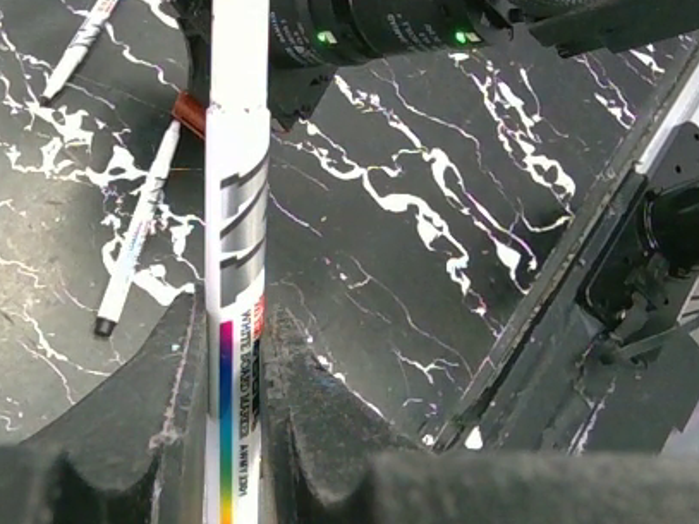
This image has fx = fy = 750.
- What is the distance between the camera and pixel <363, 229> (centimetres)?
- 45.9cm
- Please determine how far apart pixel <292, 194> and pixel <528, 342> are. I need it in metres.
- 0.180m
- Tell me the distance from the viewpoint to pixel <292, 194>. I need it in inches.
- 17.4in
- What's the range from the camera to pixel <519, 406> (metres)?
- 0.482m
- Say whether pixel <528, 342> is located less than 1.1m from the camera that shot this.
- Yes
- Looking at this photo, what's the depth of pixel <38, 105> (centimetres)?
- 38.1cm
